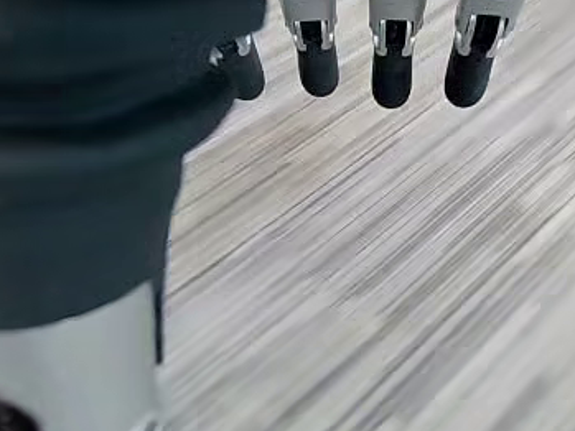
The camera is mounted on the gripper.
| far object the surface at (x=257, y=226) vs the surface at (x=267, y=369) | the surface at (x=257, y=226) |
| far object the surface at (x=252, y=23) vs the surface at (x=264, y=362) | the surface at (x=264, y=362) |
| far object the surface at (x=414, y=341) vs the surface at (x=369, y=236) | the surface at (x=369, y=236) |
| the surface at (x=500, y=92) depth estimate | 841 millimeters |
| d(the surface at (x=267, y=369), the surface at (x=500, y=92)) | 584 millimeters |
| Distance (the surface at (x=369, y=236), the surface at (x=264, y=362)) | 220 millimeters |
